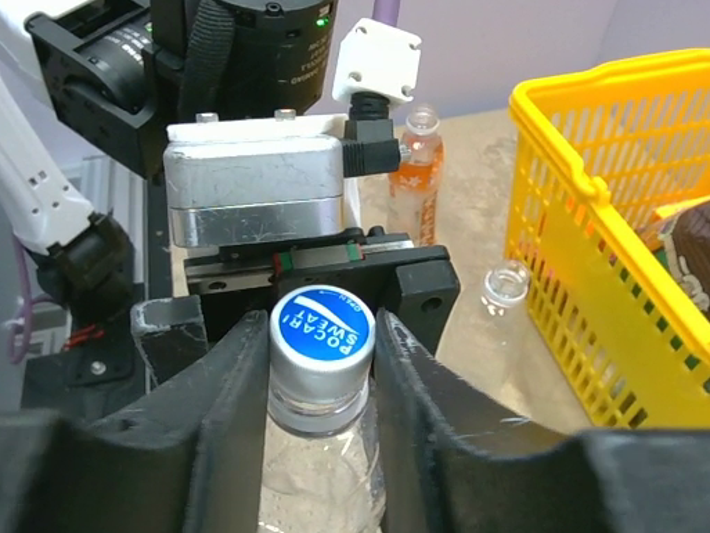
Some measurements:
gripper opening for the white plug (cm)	2.1
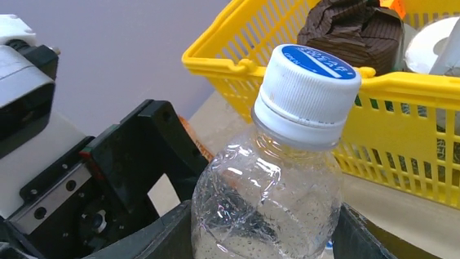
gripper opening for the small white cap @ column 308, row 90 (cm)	3.0
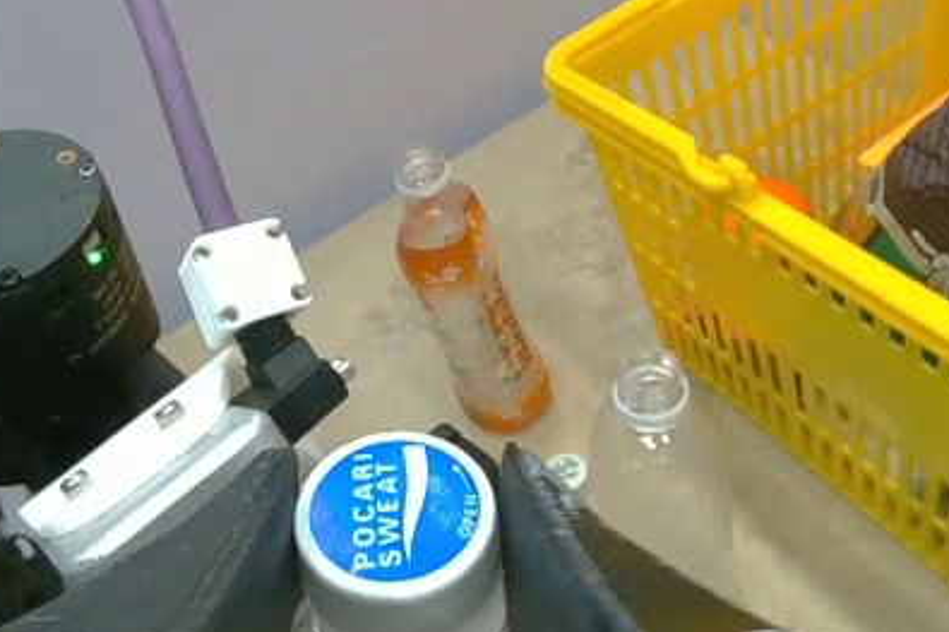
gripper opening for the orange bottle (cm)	4.6
